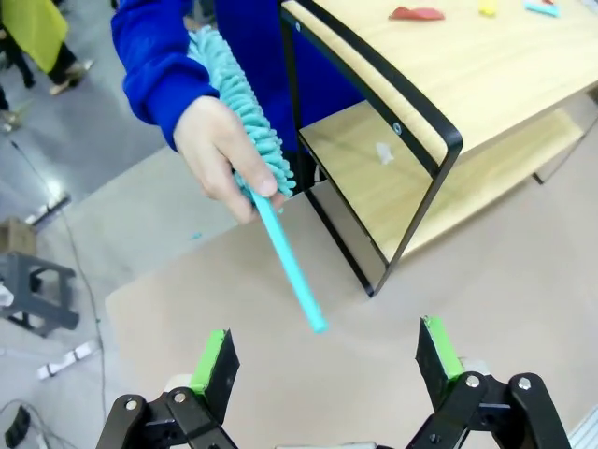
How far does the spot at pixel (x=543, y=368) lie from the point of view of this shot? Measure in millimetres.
Seen from the camera, the spot at pixel (x=543, y=368) lies at a depth of 409mm.
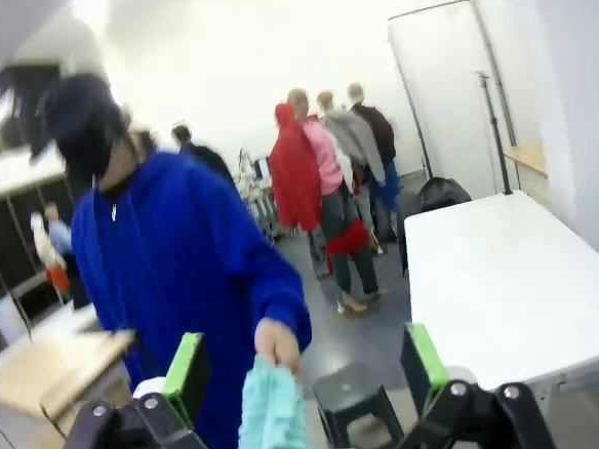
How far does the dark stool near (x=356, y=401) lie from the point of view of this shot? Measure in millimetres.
Seen from the camera, the dark stool near (x=356, y=401) lies at a depth of 1279mm.
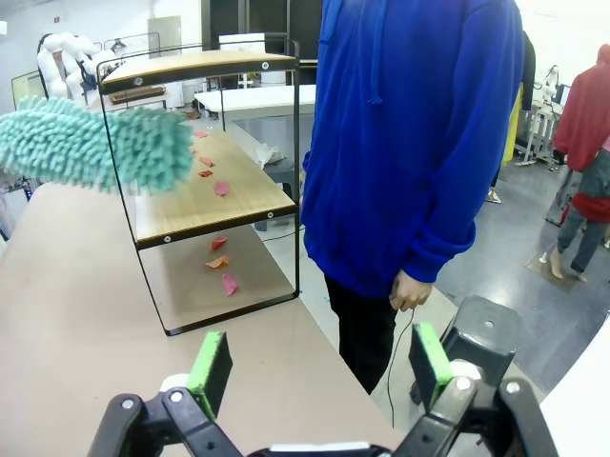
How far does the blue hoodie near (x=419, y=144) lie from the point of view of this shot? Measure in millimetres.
Seen from the camera, the blue hoodie near (x=419, y=144) lies at a depth of 491mm.
